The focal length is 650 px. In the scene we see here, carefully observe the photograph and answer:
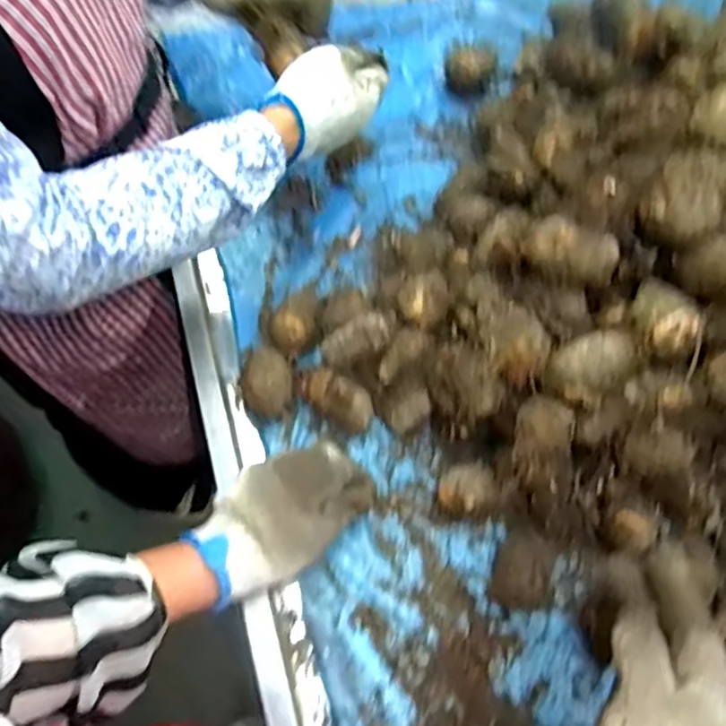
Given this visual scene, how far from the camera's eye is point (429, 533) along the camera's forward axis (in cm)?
52.9

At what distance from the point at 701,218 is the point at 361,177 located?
1.166 feet

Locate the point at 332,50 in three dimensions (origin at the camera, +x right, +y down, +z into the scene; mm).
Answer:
(-25, -251, 524)

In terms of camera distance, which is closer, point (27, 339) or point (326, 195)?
point (27, 339)

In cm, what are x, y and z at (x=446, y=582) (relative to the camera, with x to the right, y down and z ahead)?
(6.6, 17.3, 51.3)

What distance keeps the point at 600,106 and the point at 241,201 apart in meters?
0.35

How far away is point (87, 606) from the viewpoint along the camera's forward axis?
36.8 centimetres

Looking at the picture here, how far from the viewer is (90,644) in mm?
364

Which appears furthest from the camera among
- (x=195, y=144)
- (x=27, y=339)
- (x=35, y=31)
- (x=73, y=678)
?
(x=27, y=339)

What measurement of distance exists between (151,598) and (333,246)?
37.4 centimetres

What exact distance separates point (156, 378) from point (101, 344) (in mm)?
116

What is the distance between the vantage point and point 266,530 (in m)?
0.46

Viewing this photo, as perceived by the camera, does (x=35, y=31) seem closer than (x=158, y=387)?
Yes

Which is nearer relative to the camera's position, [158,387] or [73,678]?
[73,678]

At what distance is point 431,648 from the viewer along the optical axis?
49.3 cm

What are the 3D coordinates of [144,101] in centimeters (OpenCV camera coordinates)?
(-18.1, -21.7, 54.1)

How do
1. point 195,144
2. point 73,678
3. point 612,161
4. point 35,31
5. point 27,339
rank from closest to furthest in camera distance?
1. point 73,678
2. point 35,31
3. point 195,144
4. point 612,161
5. point 27,339

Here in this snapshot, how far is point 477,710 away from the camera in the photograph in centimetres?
46.9

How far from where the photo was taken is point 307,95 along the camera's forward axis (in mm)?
510

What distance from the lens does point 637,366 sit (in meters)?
0.45

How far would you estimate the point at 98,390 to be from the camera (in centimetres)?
67.4

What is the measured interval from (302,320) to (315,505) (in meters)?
0.17

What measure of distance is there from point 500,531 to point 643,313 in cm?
20.8
